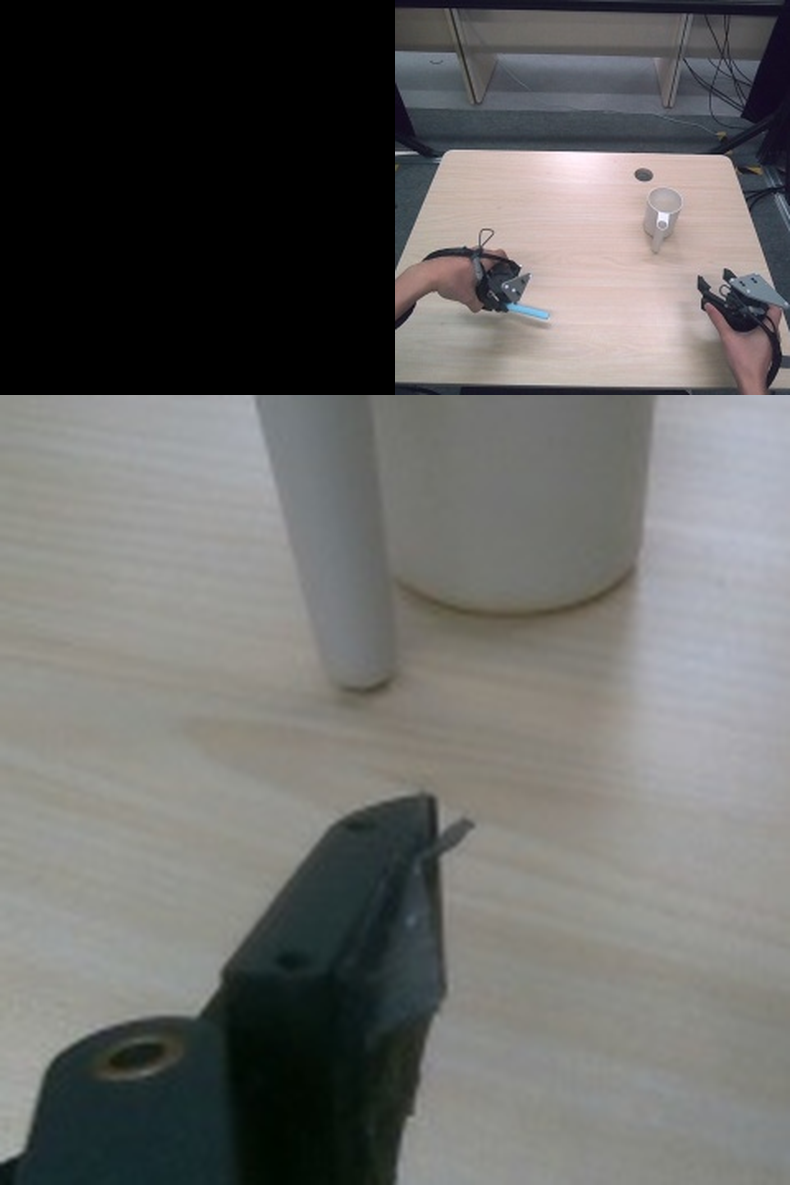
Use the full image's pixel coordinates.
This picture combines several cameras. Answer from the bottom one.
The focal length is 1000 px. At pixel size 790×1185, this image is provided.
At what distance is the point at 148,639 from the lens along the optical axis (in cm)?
25.8

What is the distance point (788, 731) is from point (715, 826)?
0.036 metres

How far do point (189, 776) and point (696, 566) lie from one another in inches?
5.58

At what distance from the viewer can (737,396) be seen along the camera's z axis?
34.3 cm

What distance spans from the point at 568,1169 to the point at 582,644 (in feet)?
0.439

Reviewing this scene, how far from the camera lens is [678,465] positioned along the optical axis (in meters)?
0.305

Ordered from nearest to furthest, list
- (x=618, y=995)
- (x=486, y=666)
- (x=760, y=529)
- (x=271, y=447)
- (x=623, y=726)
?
(x=618, y=995) < (x=271, y=447) < (x=623, y=726) < (x=486, y=666) < (x=760, y=529)

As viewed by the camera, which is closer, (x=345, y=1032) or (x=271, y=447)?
(x=345, y=1032)

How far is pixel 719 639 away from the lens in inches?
9.22

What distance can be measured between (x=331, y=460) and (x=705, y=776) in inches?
3.76

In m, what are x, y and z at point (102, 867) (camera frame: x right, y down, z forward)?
(-0.053, 0.015, 0.201)

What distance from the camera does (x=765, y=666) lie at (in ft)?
0.736

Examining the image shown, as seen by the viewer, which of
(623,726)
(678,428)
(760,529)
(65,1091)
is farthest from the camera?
(678,428)

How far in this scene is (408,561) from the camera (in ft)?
0.825

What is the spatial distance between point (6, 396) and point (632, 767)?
0.931 ft

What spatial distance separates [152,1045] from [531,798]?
13.6 centimetres

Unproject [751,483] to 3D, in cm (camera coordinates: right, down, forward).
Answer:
(11.0, -9.5, 29.3)

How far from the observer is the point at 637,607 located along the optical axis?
0.248 m

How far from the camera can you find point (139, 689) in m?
0.242

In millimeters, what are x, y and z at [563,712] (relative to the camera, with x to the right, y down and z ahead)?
(38, -17, 220)

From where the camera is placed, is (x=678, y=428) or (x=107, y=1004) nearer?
(x=107, y=1004)

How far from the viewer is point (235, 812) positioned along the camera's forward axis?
0.682 ft

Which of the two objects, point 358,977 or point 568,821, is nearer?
point 358,977
